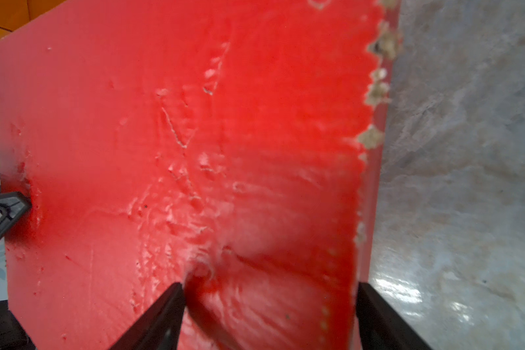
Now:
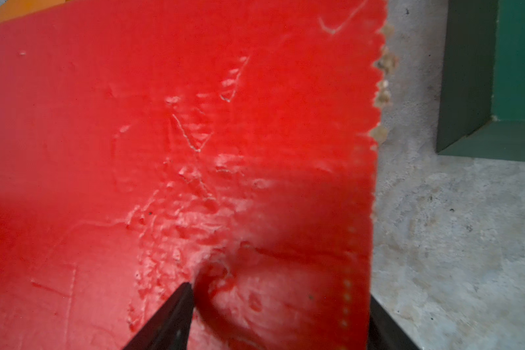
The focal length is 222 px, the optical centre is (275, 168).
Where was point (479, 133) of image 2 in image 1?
out of view
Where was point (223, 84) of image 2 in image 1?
moved
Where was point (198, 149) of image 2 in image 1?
moved
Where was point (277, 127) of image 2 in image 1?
moved
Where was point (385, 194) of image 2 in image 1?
[496, 66]
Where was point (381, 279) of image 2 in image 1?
[458, 225]
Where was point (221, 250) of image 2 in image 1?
moved
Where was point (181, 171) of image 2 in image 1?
moved
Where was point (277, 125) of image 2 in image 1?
moved
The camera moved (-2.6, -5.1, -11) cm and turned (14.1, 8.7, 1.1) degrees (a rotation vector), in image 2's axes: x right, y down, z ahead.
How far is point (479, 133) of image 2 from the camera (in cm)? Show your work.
Same point in image 1: out of view, so can't triangulate
Depth ≈ 16.7 cm
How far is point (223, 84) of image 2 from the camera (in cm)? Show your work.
Same point in image 1: it moved, so can't triangulate
Depth ≈ 8.3 cm
